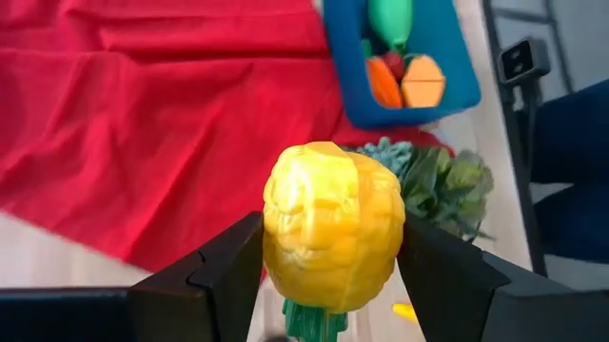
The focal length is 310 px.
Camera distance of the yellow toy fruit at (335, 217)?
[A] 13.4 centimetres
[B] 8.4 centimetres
[B] 8.4 centimetres

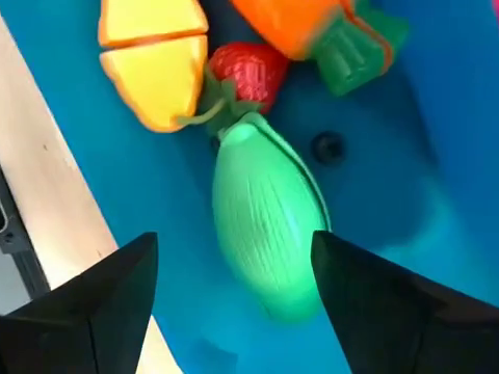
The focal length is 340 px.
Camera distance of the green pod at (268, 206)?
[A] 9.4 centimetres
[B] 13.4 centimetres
[B] 13.4 centimetres

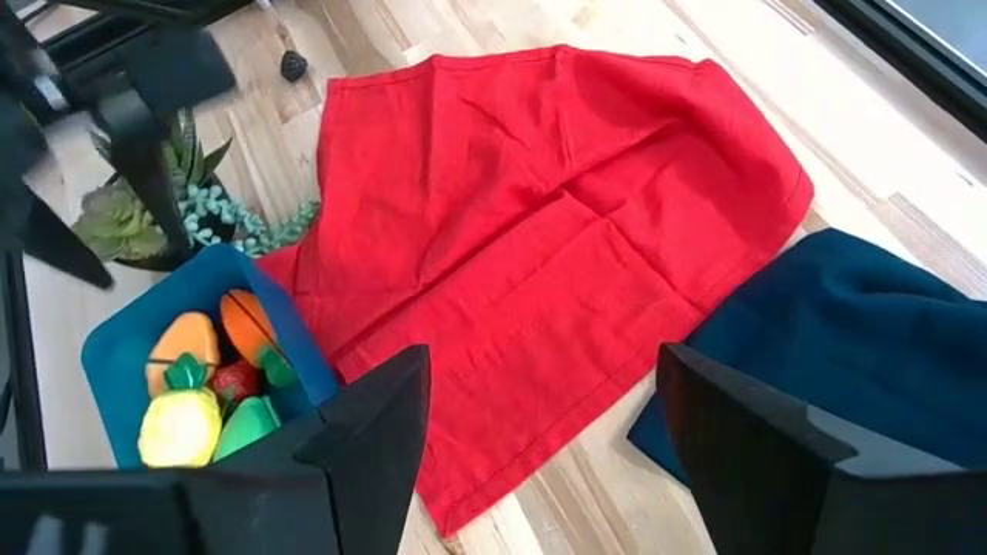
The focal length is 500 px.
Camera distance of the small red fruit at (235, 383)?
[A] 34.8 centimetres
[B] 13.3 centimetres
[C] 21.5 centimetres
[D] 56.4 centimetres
[A] 34.8 centimetres

